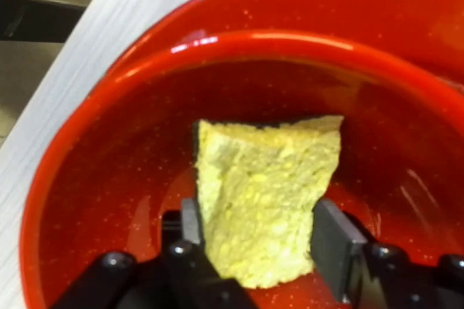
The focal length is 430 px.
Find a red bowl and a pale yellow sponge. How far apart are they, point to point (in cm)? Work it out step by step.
Red bowl: pixel (436, 180), depth ~ 15.1 cm
Pale yellow sponge: pixel (265, 165), depth ~ 15.5 cm
Gap across the image ~ 5.9 cm
Depth gap = 15.5 - 15.1 = 0.4 cm
Distance = sqrt(gap across the image**2 + depth gap**2) = sqrt(5.9**2 + 0.4**2) = 5.9 cm
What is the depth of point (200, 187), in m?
0.157
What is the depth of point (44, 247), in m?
0.156
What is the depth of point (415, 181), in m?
0.159
